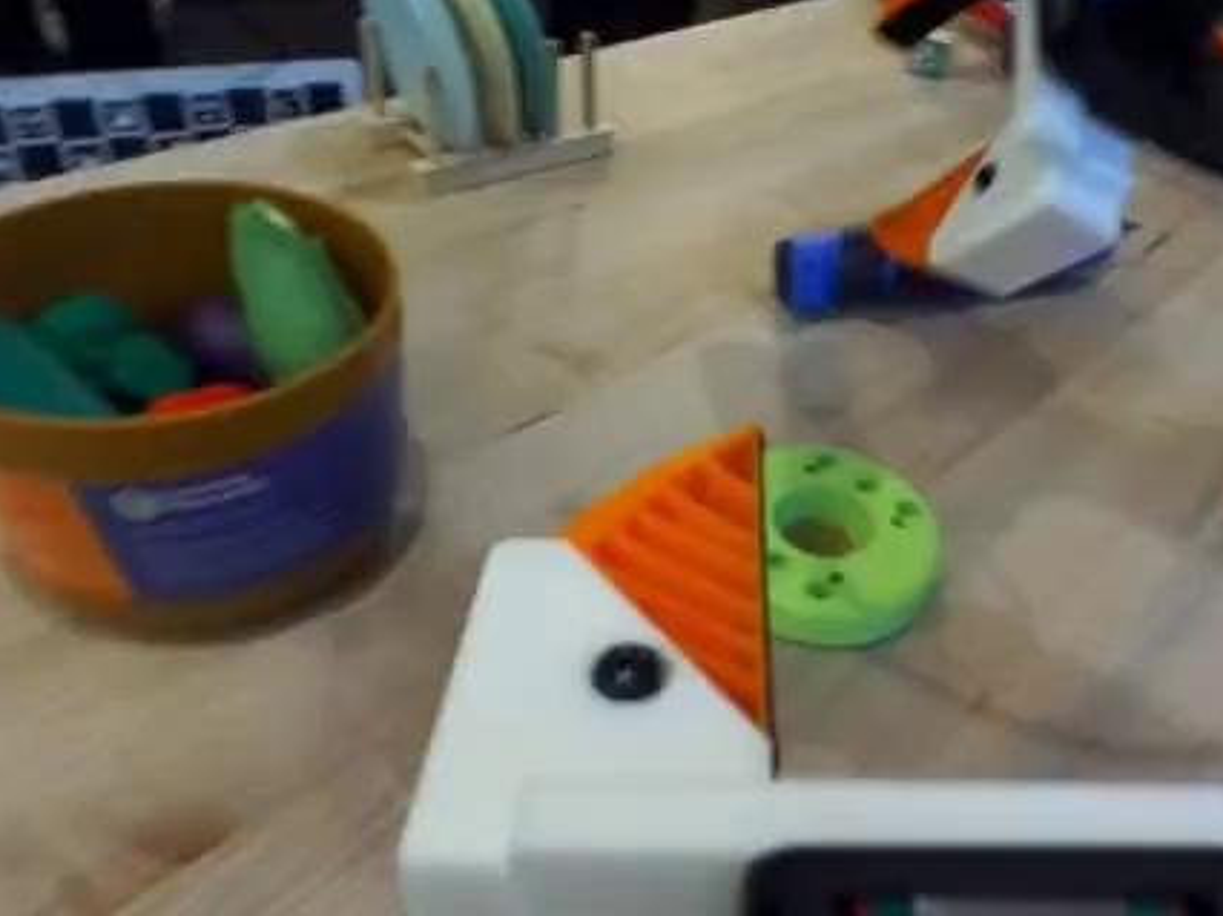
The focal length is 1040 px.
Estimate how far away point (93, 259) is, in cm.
35.8
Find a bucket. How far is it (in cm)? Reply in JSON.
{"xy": [185, 524], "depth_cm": 29.5}
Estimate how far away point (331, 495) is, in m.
0.320
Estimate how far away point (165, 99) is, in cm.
140.4
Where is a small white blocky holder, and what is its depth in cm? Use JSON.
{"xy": [452, 170], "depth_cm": 59.0}
